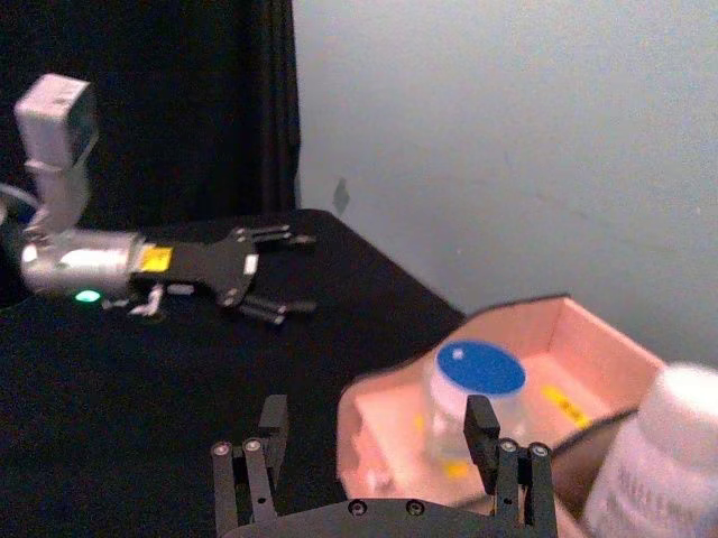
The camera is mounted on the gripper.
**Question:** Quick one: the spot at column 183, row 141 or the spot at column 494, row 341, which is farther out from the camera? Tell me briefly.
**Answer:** The more distant is the spot at column 183, row 141.

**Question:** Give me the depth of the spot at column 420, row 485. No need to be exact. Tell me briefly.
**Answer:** It's 252 mm away.

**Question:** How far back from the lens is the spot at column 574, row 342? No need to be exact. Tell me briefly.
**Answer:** About 338 mm.

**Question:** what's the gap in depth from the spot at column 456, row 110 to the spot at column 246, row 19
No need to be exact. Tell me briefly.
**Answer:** Close to 336 mm.

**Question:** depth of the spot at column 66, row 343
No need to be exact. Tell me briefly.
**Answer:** Estimated at 488 mm.

